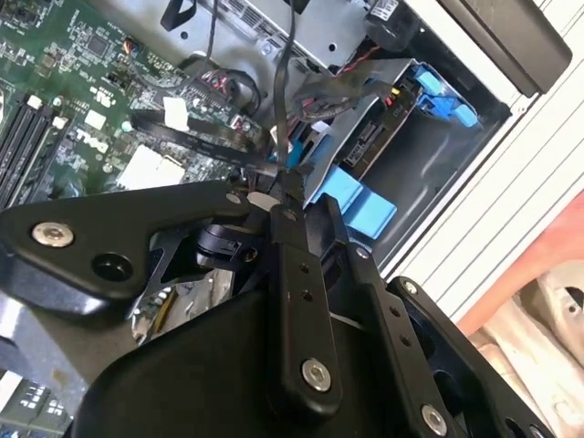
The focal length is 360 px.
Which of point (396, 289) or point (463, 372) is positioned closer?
point (463, 372)

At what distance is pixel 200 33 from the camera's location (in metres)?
0.30

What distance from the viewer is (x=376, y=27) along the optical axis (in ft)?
0.69

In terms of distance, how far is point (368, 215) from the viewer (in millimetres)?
230

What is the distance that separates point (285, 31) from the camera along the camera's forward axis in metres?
0.23

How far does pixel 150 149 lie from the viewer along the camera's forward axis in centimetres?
31.2

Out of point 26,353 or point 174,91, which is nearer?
point 26,353

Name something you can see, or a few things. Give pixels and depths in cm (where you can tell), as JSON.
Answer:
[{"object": "blue-framed disk", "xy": [376, 141], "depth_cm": 21.7}, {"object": "black disk wire", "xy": [279, 91]}]

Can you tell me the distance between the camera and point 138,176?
0.32m

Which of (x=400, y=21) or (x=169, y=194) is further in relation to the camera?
(x=400, y=21)

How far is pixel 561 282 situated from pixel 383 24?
2.691ft

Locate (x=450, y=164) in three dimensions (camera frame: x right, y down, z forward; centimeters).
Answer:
(10.5, -3.6, 23.8)

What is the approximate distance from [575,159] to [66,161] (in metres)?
0.56

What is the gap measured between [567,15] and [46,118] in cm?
49.5

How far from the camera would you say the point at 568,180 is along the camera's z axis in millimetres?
448

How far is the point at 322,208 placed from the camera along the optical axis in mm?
146

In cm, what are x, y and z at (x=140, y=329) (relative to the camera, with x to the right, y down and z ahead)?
(-15.5, 11.5, 36.9)

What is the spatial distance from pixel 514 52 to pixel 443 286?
13.57 inches
